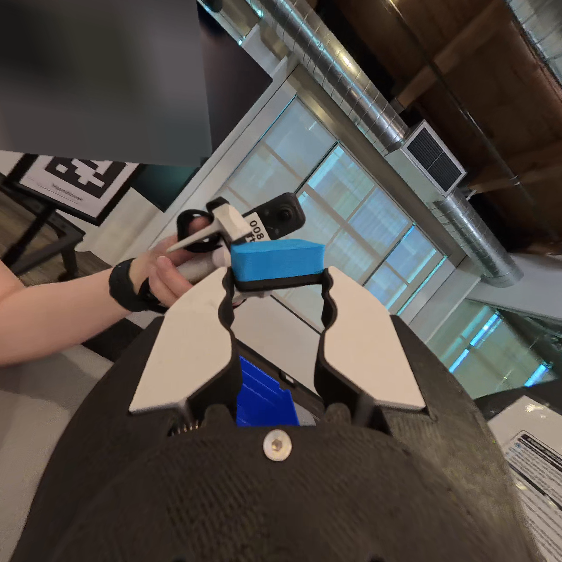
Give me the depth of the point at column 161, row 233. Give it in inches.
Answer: Close to 105.3 in.
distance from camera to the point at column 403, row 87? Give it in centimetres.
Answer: The camera is 246.3 cm from the point at column 403, row 87.
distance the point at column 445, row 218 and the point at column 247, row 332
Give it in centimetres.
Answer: My estimate is 266.7 cm.
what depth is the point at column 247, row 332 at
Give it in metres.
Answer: The point at column 247, row 332 sits about 3.050 m away.
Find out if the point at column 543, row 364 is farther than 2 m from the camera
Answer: yes
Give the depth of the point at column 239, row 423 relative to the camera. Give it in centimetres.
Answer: Roughly 53.1 cm from the viewpoint.
